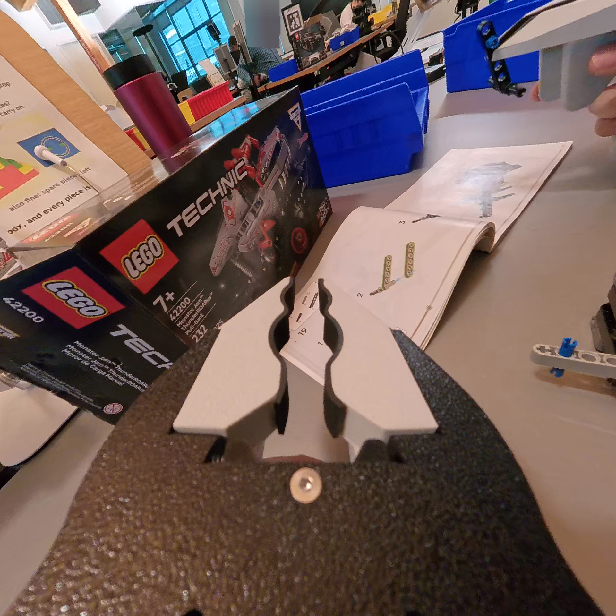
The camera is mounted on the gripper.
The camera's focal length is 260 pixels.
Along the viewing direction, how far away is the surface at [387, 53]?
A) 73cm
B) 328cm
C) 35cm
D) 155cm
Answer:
B
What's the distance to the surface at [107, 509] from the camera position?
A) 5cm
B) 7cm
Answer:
A
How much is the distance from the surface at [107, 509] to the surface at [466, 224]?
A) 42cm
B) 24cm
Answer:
B
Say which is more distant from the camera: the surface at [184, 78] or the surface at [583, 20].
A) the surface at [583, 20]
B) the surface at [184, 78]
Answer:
B
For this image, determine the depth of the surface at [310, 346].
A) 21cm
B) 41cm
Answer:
A
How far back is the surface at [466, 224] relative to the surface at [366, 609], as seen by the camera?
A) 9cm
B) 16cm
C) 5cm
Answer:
B
